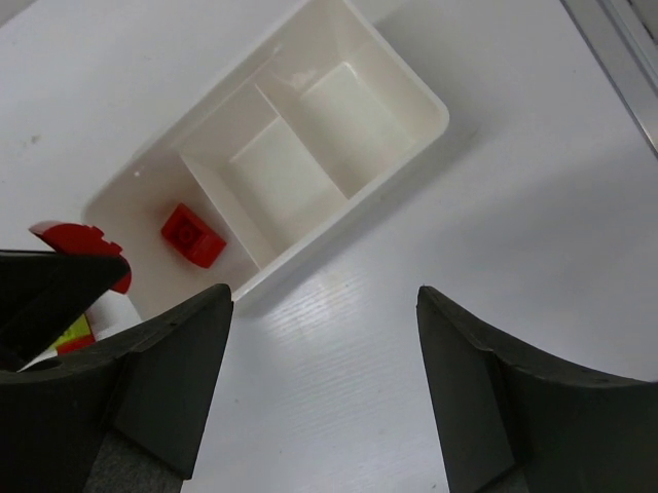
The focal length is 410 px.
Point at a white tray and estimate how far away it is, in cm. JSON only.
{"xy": [321, 115], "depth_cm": 37.7}
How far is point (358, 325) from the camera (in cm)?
36.4
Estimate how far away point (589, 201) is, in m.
0.326
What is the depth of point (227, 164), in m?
0.393
